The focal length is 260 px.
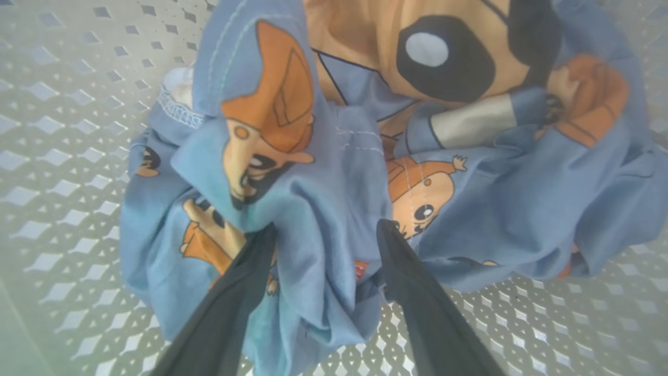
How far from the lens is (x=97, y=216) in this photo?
12.5 centimetres

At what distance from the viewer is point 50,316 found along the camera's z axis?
0.338ft

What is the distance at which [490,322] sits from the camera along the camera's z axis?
0.153 m

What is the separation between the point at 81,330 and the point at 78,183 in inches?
2.63

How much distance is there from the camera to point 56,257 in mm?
108

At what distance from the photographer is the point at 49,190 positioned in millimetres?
107

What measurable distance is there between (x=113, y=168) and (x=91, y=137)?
19 millimetres

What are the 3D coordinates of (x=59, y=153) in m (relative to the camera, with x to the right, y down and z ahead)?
(-0.121, -0.014, 0.110)

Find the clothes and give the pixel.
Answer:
(496, 198)

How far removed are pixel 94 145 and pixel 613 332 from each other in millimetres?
270

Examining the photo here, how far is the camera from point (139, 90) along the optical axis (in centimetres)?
13.5

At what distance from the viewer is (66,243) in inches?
4.42

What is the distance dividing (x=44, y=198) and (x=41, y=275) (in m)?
0.033

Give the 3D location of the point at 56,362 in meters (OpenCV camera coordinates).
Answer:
(-0.116, 0.074, 0.101)

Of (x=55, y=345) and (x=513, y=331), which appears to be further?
(x=513, y=331)

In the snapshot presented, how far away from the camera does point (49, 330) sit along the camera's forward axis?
0.101m
